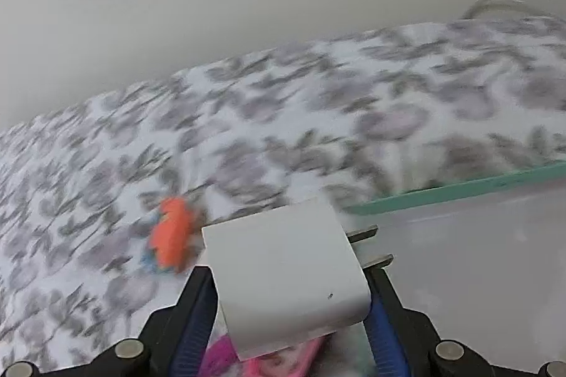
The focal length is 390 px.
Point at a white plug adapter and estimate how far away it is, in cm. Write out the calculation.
Position in the image: (288, 275)
Edges: (218, 299), (353, 248)
Size in pixels = sqrt((353 - 218)^2 + (299 - 248)^2) = 144 px
Real size: about 4.1 cm
Depth = focal length * real size / size in pixels = 390 * 4.1 / 144 = 11.1 cm
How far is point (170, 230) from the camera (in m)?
0.336
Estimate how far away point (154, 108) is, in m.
0.507
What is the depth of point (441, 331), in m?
0.224
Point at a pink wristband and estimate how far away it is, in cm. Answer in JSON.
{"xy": [281, 363], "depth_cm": 25.2}
